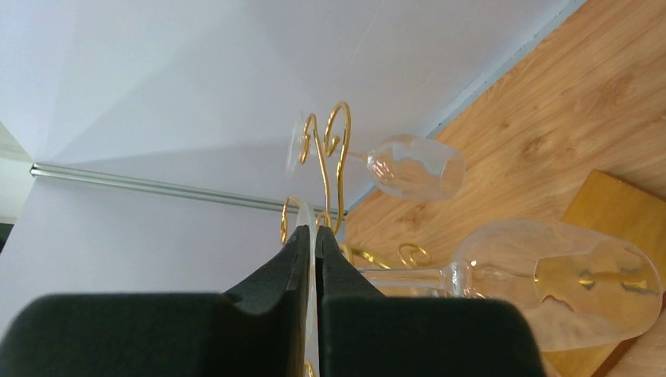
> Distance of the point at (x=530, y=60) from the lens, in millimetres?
The camera is 516 mm from the point at (x=530, y=60).
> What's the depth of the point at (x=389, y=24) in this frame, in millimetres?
528 mm from the camera.
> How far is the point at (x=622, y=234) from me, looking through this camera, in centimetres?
Its depth is about 34.4 cm.
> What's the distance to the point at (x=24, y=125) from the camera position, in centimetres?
79.9 cm or so.
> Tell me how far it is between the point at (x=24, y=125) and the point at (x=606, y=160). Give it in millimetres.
Around 1131 mm, point to point.
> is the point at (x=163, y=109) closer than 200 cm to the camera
yes
